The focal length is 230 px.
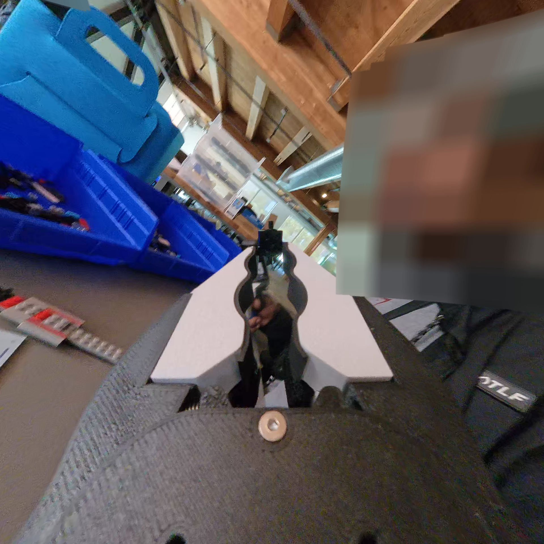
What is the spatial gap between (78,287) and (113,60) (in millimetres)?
7095

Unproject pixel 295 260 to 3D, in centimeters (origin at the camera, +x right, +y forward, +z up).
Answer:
(1.2, 11.6, 0.6)

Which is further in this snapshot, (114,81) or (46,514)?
(114,81)

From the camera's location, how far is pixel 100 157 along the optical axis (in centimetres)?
48.7

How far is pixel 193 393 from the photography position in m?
0.06

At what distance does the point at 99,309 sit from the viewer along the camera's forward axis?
0.898 ft

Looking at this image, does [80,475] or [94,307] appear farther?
[94,307]

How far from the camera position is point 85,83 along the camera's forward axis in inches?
18.57

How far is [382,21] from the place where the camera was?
7.889 feet

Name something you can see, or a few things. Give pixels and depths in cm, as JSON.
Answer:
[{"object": "tabletop", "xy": [88, 297], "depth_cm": 27.8}, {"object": "grey-and-red plate strip", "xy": [55, 329], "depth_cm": 20.6}]

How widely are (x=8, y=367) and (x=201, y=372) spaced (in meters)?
0.21

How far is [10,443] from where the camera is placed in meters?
0.14

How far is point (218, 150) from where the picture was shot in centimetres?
168.3

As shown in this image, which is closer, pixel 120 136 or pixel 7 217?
pixel 7 217

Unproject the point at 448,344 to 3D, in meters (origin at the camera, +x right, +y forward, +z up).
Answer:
(0.213, 0.276, -0.087)

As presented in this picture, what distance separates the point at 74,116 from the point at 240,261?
2.090 ft

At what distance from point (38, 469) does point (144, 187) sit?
592 millimetres

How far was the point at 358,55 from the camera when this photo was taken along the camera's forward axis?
2.86 m
